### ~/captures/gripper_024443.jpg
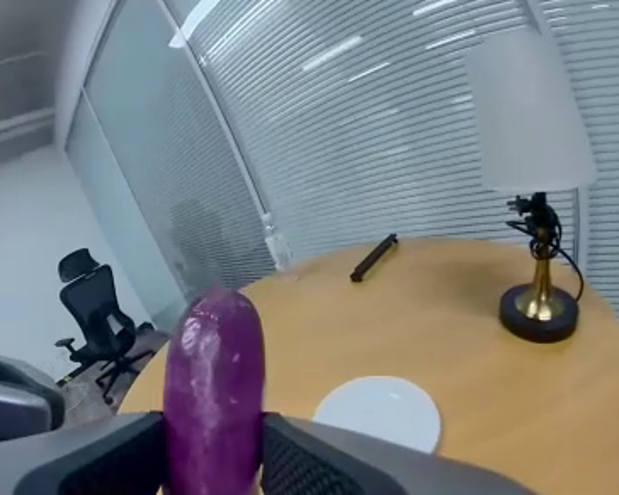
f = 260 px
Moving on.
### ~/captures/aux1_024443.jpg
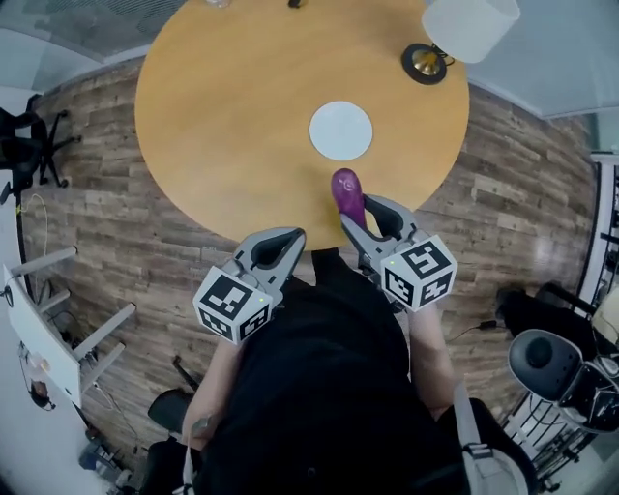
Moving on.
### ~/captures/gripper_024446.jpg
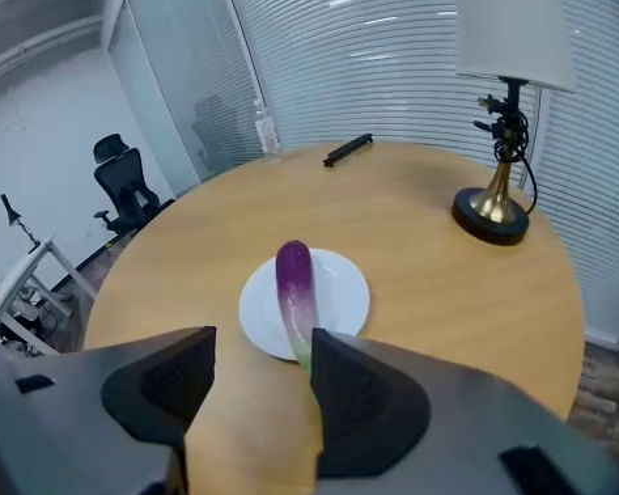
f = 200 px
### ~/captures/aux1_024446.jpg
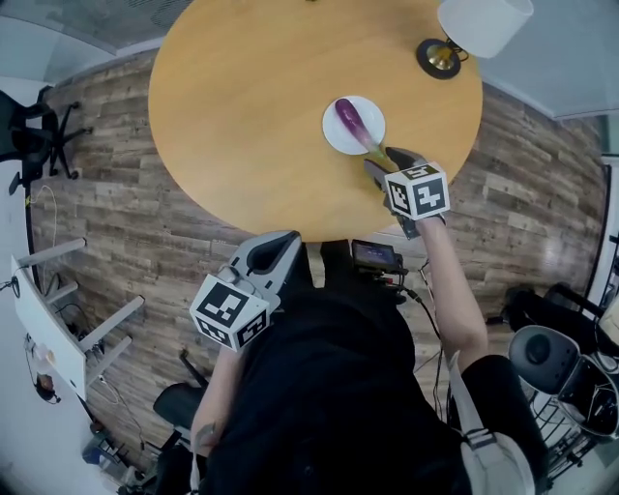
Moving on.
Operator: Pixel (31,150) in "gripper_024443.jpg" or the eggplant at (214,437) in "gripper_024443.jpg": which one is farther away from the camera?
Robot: Pixel (31,150) in "gripper_024443.jpg" lies farther out.
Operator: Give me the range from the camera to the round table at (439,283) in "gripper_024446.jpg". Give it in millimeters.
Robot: Roughly 230mm from the viewpoint.
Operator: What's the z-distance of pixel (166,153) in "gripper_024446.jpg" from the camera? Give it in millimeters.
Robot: 1750mm or so.
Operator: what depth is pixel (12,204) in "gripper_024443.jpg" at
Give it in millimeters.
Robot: 1551mm, roughly.
